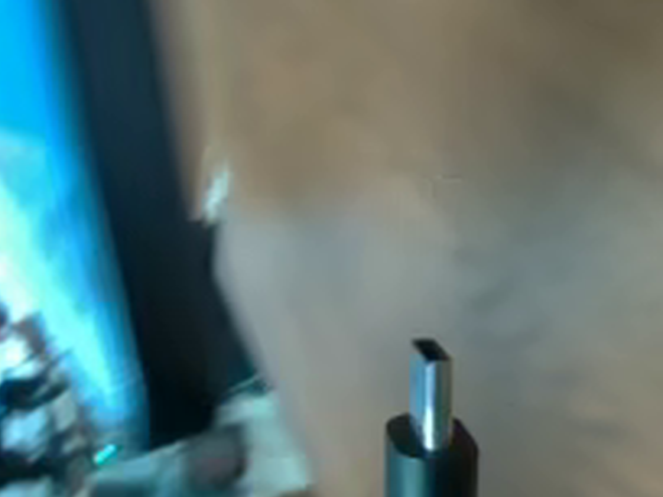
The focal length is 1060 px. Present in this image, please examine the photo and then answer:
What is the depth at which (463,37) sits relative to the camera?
1.494 feet

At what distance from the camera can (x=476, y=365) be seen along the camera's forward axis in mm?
451

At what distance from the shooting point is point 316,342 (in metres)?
0.676

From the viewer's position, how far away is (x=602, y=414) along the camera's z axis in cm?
35.6

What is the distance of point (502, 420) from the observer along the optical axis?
429 millimetres

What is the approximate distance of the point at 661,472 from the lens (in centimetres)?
32.3

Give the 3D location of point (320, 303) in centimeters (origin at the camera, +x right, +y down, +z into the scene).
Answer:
(-0.5, 3.5, 66.5)

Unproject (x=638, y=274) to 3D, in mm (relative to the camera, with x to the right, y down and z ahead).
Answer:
(100, 8, 332)

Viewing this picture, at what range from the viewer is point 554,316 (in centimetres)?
38.7

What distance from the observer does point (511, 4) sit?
0.412 metres

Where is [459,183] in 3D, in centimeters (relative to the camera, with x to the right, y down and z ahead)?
(5.7, -2.8, 46.0)

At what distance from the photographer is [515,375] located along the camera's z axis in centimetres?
41.7

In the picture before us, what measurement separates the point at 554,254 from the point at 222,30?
562 millimetres
